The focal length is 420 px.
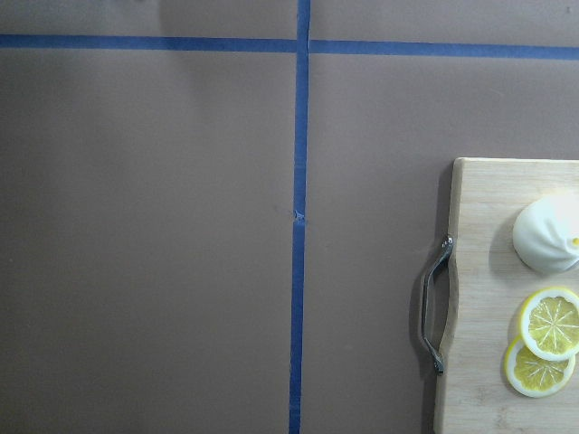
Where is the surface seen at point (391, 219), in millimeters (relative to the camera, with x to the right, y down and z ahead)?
(82, 0, 340)

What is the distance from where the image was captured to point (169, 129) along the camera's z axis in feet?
1.078

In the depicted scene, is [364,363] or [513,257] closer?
[513,257]

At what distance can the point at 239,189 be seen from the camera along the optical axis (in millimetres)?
335

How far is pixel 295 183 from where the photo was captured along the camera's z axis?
33.6 centimetres

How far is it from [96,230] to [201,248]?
85 millimetres

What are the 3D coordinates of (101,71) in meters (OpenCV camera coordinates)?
(-0.144, -0.113, 0.322)

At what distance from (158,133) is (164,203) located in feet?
0.182

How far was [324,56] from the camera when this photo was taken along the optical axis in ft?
1.062

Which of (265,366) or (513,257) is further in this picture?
(265,366)

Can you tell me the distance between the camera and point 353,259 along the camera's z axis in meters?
0.344

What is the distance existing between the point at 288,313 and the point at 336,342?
4.8 centimetres

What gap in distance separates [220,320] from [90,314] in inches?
4.20

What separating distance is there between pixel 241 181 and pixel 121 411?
221 millimetres

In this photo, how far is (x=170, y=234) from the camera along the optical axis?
0.339 metres

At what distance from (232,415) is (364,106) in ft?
0.915

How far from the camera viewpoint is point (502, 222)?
327 mm

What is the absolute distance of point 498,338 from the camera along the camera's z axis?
0.339m

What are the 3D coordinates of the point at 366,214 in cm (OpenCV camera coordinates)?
(6.2, -0.4, 34.0)

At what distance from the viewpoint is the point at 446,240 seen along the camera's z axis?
13.17 inches
